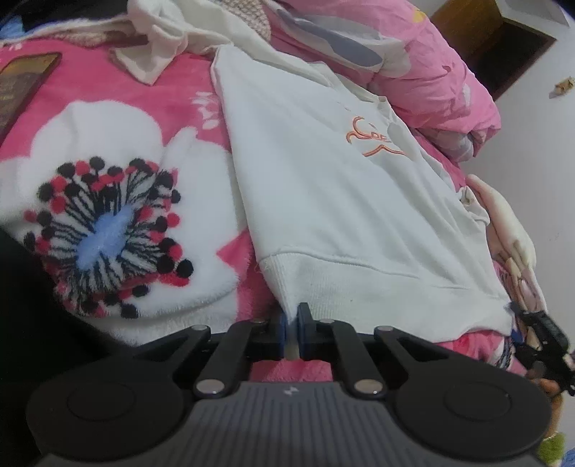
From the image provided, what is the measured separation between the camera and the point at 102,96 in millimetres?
157

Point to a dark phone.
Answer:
(25,83)

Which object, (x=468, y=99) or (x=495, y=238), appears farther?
(x=468, y=99)

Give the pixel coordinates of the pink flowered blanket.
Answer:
(108, 151)

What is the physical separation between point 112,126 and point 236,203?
0.369 ft

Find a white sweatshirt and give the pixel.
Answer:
(323, 187)

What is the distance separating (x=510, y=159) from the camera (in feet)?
4.225

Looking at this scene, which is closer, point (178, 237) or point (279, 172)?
point (178, 237)

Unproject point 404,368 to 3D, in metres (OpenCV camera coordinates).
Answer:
(0.034, 0.036, 0.067)

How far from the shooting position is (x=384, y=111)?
1.790 feet

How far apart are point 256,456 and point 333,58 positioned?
0.622 metres

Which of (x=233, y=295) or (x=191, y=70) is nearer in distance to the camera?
(x=233, y=295)

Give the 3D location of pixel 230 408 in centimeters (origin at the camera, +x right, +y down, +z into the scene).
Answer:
(-1.4, 3.8, 5.4)

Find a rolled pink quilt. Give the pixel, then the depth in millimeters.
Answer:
[413,61], 470 millimeters

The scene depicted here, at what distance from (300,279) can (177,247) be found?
0.073m

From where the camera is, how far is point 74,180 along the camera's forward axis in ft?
0.373

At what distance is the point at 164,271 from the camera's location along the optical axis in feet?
0.431

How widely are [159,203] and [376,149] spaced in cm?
27.9

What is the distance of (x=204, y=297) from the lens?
0.458ft

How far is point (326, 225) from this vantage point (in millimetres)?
194

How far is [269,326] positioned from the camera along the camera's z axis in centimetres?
10.4
